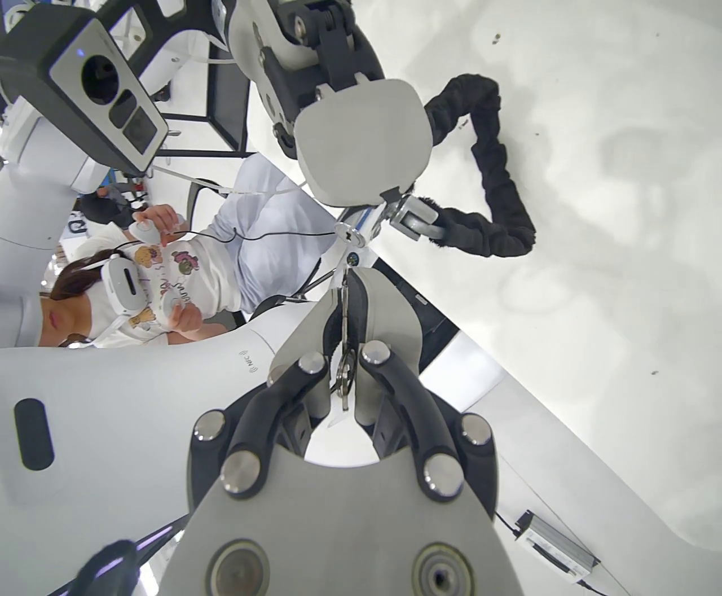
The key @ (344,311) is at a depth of 0.110 metres.
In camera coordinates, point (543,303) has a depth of 0.291 metres.
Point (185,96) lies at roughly 2.186 metres from the camera.
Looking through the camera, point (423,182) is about 0.354 metres away.
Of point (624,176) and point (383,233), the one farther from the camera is point (383,233).
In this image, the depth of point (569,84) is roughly 0.224 metres.
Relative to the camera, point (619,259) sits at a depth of 0.234 metres.
